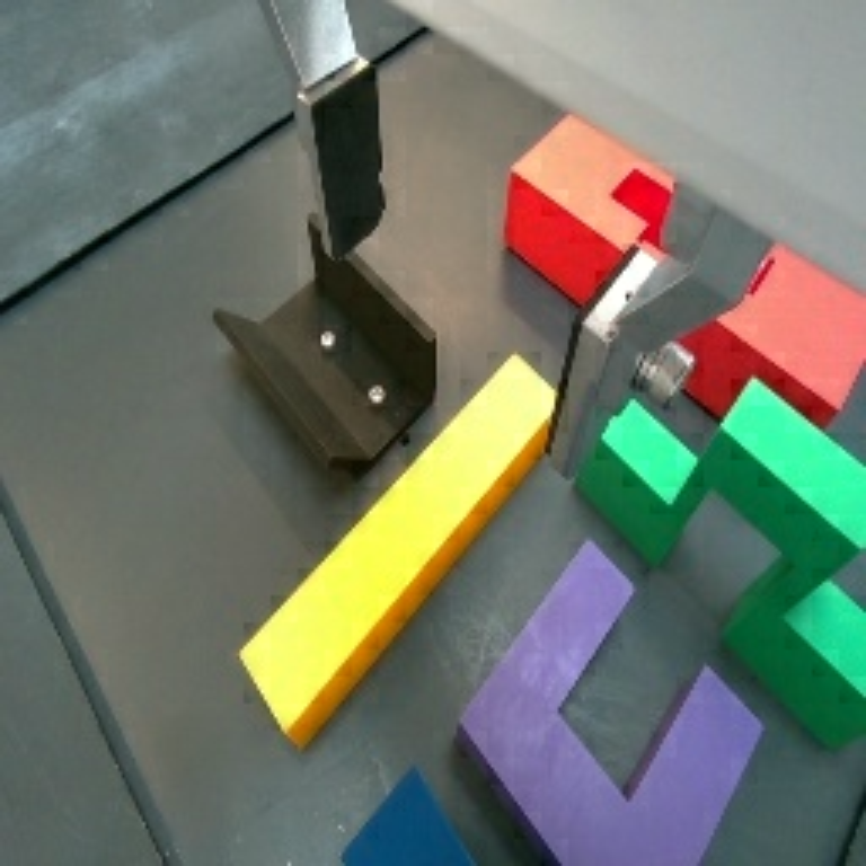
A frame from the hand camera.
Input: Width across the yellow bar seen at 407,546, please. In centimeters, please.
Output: 5.0
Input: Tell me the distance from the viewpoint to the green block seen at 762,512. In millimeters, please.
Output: 229
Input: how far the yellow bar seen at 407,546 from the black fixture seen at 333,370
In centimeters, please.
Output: 12.7
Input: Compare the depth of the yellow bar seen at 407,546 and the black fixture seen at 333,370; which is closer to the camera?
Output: yellow bar
